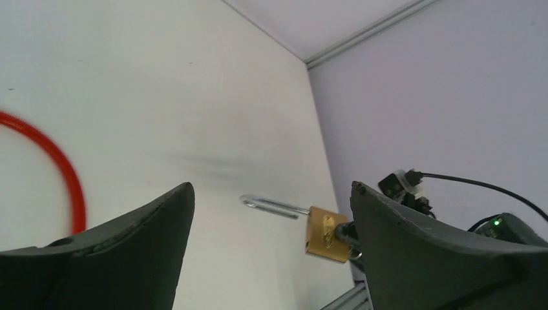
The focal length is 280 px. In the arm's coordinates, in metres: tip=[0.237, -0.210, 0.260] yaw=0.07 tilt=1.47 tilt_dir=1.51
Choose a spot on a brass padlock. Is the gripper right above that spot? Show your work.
Brass padlock: at (324, 245)
Where the gripper would land: (78, 249)
Error right in the image ≈ 0.163 m
Error up in the image ≈ 0.007 m
Image right, in the arm's axes = (cos(yaw), sin(yaw)) = (cos(0.07), sin(0.07)) = (0.998, 0.070)
Image up, in the arm's axes = (-sin(yaw), cos(yaw)) = (-0.070, 0.998)
Move = error right × image right + error up × image up = 0.163 × (0.998, 0.070) + 0.007 × (-0.070, 0.998) = (0.162, 0.018) m
New position = tip + move = (0.237, -0.210) + (0.162, 0.018) = (0.399, -0.192) m
Length of the move = √(0.162² + 0.018²) = 0.163 m
Lined up (within 0.02 m)? 0.163 ≥ 0.02, so no
